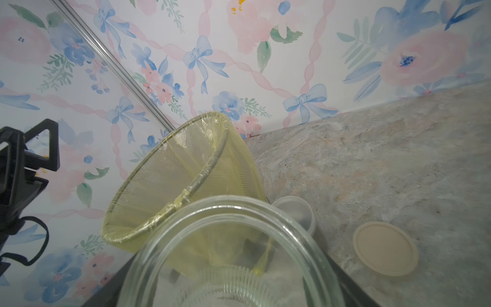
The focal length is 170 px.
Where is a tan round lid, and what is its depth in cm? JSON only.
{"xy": [386, 250], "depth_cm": 27.8}
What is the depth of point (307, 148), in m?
0.533
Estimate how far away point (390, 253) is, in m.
0.273
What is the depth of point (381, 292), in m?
0.259
